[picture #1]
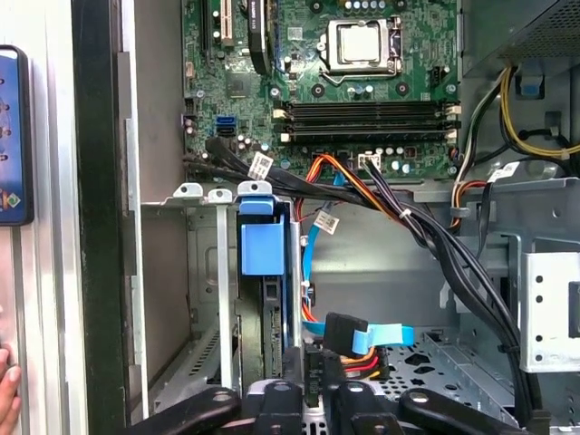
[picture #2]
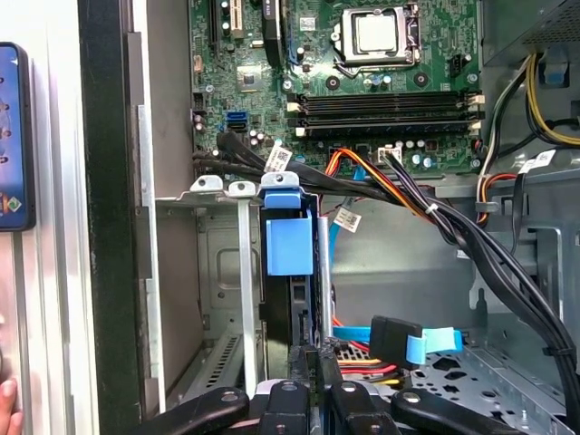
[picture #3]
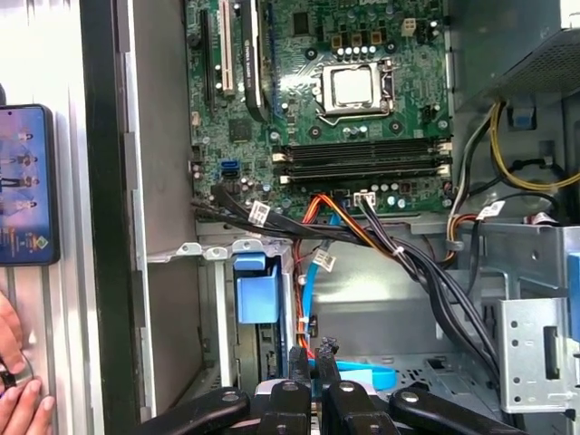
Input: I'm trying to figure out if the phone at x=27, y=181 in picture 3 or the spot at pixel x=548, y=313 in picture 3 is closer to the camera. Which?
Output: the spot at pixel x=548, y=313 in picture 3
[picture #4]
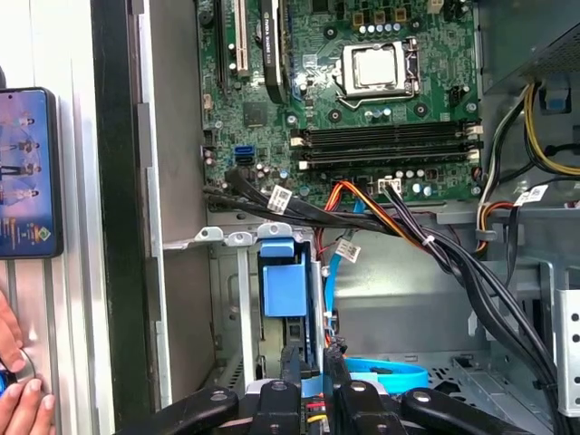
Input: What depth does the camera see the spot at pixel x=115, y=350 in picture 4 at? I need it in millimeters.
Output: Roughly 172 mm from the viewpoint.
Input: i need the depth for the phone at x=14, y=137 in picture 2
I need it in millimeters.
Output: 315 mm from the camera.
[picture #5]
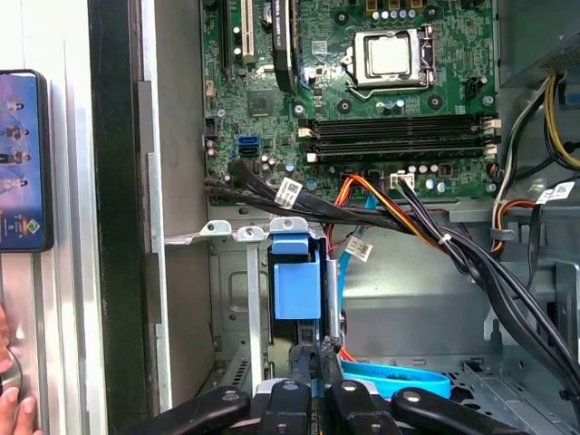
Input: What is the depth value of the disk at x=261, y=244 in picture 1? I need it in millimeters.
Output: The disk at x=261, y=244 in picture 1 sits about 182 mm away.
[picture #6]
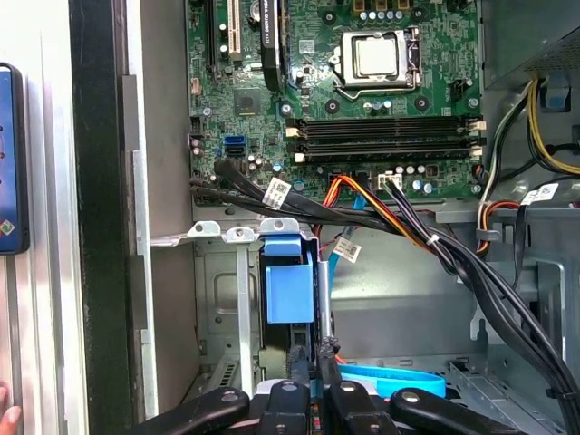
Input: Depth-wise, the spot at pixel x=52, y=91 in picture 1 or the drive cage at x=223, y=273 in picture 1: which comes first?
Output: The nearer one is the drive cage at x=223, y=273 in picture 1.
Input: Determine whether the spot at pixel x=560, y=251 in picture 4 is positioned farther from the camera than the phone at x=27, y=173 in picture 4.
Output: No.
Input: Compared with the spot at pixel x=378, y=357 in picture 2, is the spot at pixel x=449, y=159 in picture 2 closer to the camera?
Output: No.
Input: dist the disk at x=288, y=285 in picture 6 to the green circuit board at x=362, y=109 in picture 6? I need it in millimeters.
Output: They're about 195 mm apart.
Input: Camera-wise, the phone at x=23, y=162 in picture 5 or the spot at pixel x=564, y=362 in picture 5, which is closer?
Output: The spot at pixel x=564, y=362 in picture 5, by the look of it.
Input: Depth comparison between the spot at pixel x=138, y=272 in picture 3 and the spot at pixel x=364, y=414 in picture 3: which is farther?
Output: The farther one is the spot at pixel x=138, y=272 in picture 3.
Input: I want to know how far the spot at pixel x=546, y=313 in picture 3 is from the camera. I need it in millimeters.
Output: I'd estimate 187 mm.
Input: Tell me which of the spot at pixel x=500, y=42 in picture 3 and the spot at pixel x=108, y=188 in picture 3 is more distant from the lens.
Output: The spot at pixel x=500, y=42 in picture 3 is the farther one.
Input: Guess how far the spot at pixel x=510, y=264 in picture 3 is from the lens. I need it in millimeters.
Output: Estimated at 241 mm.
